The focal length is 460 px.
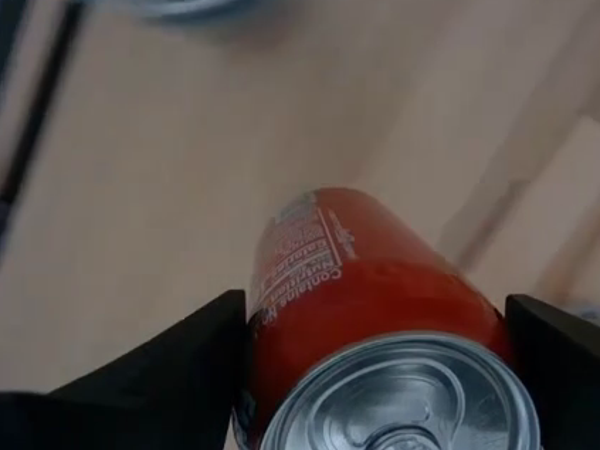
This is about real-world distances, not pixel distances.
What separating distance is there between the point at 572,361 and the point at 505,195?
218 millimetres

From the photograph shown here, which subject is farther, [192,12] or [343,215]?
[192,12]

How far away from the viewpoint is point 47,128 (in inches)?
8.93

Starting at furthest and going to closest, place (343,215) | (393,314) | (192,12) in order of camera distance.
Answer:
(192,12) > (343,215) > (393,314)

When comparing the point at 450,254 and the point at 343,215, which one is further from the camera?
the point at 450,254

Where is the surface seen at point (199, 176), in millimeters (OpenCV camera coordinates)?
(-48, -23, 229)

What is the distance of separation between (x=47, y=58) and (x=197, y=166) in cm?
9.7

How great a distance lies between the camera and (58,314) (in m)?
0.254

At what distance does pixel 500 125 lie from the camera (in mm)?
218

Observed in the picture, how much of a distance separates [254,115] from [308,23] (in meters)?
0.048

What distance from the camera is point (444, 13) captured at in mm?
204

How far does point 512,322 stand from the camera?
0.095 metres

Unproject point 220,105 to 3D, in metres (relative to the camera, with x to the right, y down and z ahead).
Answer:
(-0.036, -0.055, 0.219)

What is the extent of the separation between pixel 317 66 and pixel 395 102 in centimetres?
4.0

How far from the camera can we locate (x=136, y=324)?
0.835ft

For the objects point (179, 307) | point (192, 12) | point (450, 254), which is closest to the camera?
point (192, 12)

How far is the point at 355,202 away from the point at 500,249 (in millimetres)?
176

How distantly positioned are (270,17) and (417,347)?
176 mm

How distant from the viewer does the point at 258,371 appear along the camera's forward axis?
3.34 inches

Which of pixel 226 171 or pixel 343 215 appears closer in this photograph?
pixel 343 215

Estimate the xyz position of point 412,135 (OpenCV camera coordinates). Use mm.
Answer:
(55, -43, 221)

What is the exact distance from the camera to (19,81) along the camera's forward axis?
253mm

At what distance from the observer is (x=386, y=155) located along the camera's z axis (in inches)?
8.81
